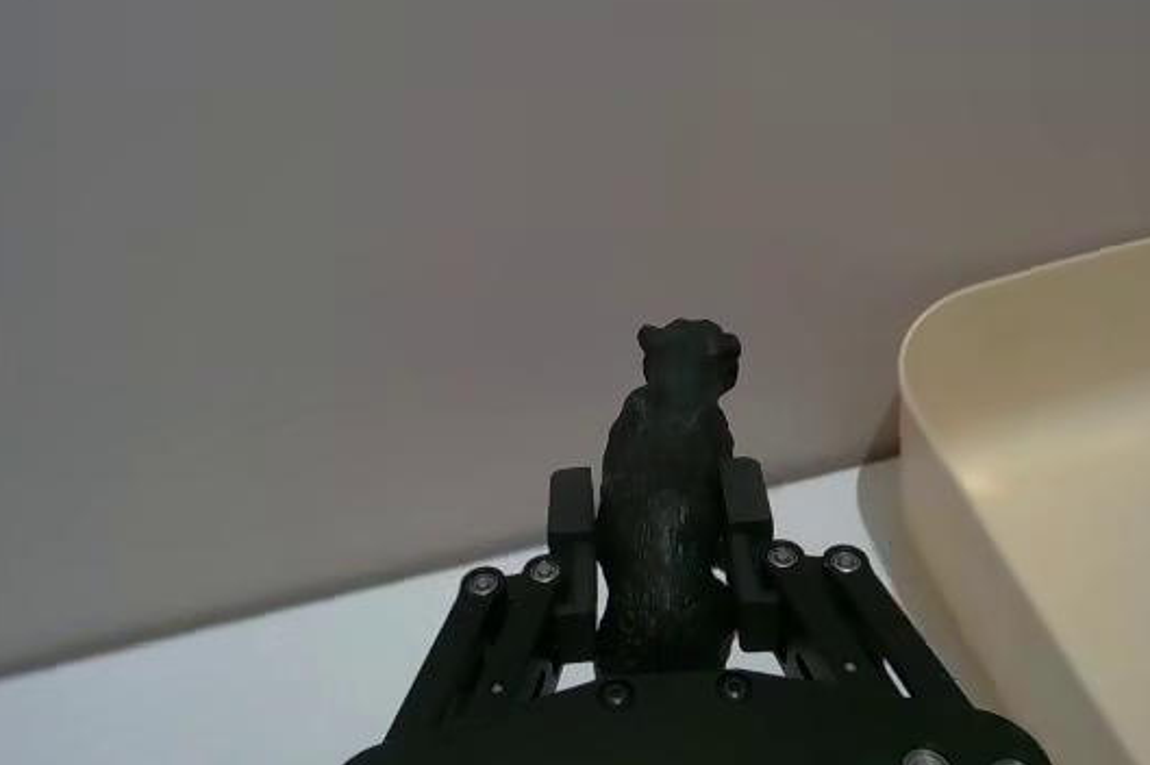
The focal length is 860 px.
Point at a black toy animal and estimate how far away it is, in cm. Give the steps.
Location: (668, 496)
Opposite edges: (601, 497), (723, 500)
Size in pixels = √((723 − 601)² + (500 − 497)²) = 122 px
Physical size ≈ 2.3 cm
Distance = focal length × physical size ÷ size in pixels = 860 × 2.3 ÷ 122 = 16.2 cm
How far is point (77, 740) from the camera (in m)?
0.287
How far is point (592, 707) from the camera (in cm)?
11.8
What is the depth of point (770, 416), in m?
0.324
